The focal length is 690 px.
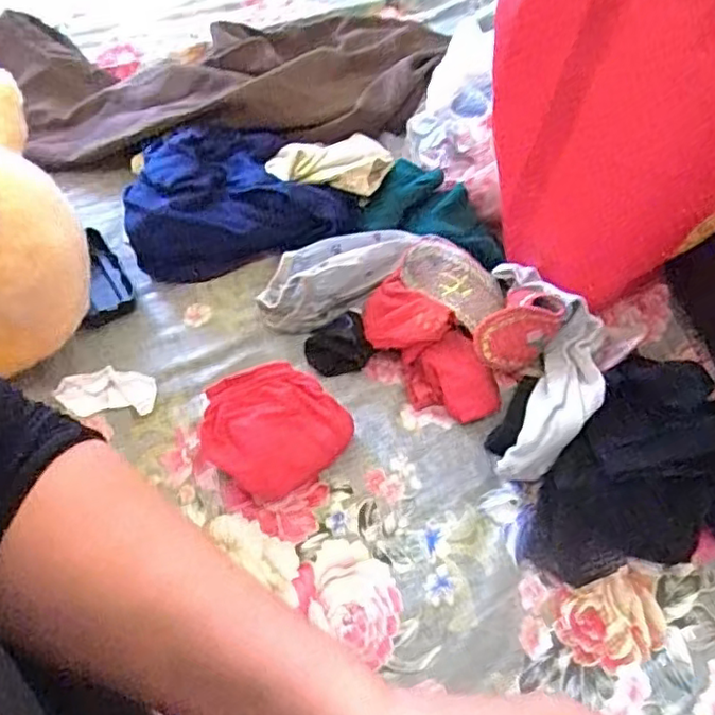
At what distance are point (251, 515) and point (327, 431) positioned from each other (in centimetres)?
8.2

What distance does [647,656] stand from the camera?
461mm

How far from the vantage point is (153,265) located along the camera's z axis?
0.631m

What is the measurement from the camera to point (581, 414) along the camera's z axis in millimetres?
503

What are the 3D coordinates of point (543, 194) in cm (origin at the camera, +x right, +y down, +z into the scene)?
(14.5, -12.7, 53.7)

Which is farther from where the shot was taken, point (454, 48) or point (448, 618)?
point (454, 48)

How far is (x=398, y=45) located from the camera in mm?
741

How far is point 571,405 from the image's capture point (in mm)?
505

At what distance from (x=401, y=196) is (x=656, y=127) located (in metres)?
0.242

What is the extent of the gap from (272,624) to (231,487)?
25.4cm

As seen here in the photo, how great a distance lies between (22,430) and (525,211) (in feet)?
1.363

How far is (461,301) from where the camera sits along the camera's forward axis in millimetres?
571

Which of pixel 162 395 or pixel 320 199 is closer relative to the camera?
pixel 162 395

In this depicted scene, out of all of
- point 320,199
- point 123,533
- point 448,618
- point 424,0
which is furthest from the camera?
point 424,0

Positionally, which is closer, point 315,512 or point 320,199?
point 315,512

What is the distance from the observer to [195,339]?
1.970ft

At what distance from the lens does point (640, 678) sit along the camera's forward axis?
45.3 cm

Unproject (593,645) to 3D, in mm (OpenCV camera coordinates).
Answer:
(159, 194, 464)

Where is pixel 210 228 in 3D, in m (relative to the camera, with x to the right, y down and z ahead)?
(-0.130, -0.114, 0.610)

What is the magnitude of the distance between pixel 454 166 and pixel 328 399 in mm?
269

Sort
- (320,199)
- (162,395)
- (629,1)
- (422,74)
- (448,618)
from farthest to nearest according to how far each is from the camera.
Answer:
(422,74), (320,199), (162,395), (448,618), (629,1)

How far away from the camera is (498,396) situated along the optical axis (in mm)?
541

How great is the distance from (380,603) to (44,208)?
0.340m
